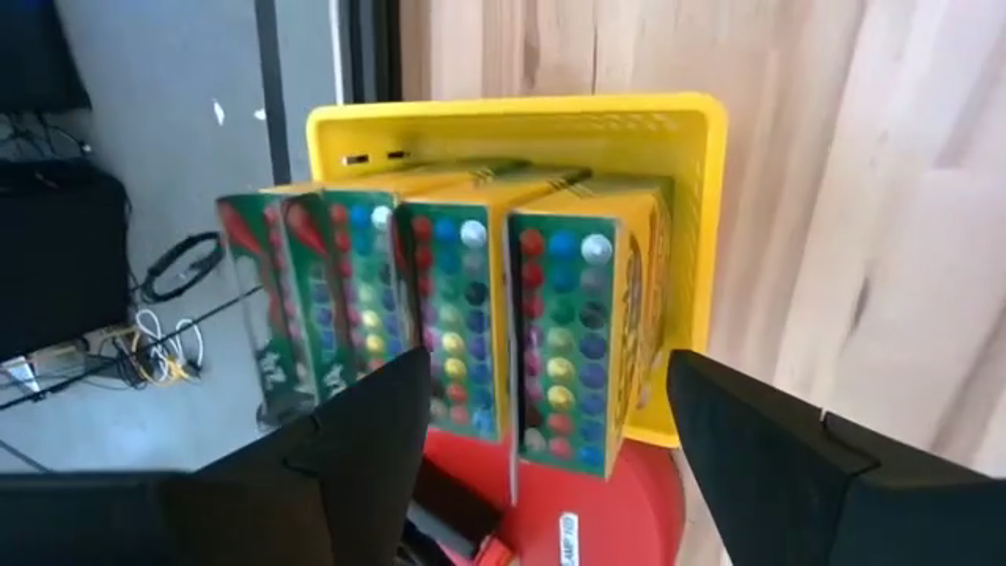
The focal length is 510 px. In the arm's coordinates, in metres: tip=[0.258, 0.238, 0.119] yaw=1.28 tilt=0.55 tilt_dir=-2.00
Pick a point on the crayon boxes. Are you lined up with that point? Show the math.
Crayon boxes: pixel (456, 321)
Spot straight below the gripper: (584, 350)
Offset right in the image ≈ -0.033 m
Offset up in the image ≈ 0.004 m
Image right, in the arm's axes = (cos(yaw), sin(yaw)) = (cos(1.28), sin(1.28)) = (0.287, 0.958)
Image up, in the arm's axes = (-sin(yaw), cos(yaw)) = (-0.958, 0.287)
Move = offset right · image right + offset up · image up = -0.033 · (0.287, 0.958) + 0.004 · (-0.958, 0.287) = (-0.013, -0.030) m
New position = tip + move = (0.258, 0.238) + (-0.013, -0.030) = (0.245, 0.208) m
Distance to move = √((-0.013)² + (-0.030)²) = 0.033 m
Lined up (within 0.02 m)? 0.033 ≥ 0.02, so no
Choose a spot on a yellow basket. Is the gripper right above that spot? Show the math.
Yellow basket: pixel (690, 205)
Spot straight below the gripper: (584, 350)
Offset right in the image ≈ 0.011 m
Offset up in the image ≈ 0.030 m
Image right, in the arm's axes = (cos(yaw), sin(yaw)) = (cos(1.28), sin(1.28)) = (0.287, 0.958)
Image up, in the arm's axes = (-sin(yaw), cos(yaw)) = (-0.958, 0.287)
Move = offset right · image right + offset up · image up = 0.011 · (0.287, 0.958) + 0.030 · (-0.958, 0.287) = (-0.026, 0.019) m
New position = tip + move = (0.258, 0.238) + (-0.026, 0.019) = (0.232, 0.257) m
Distance to move = √((-0.026)² + 0.019²) = 0.032 m
Lined up (within 0.02 m)? 0.032 ≥ 0.02, so no
